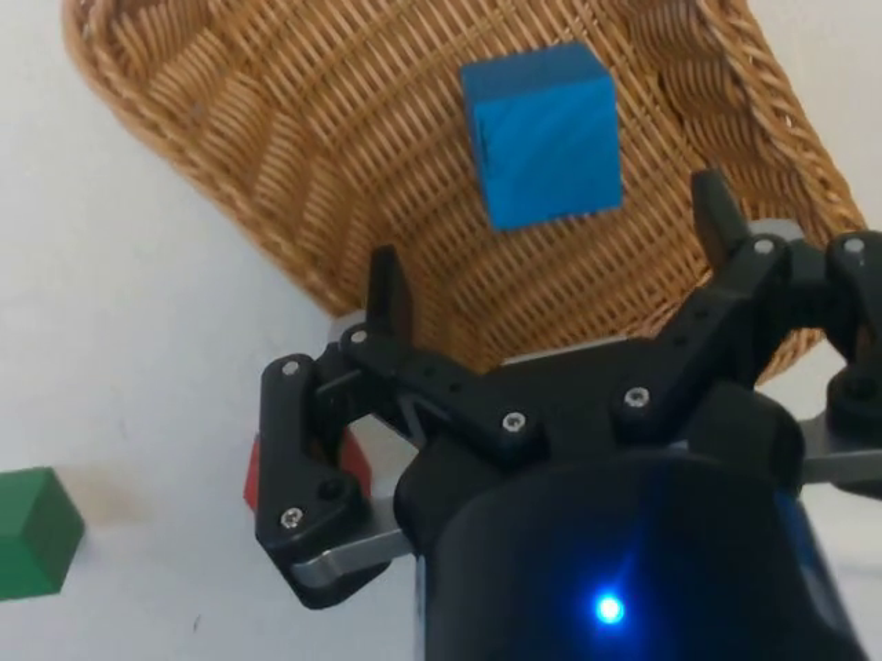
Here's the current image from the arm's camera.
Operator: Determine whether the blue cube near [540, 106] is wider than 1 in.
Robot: Yes
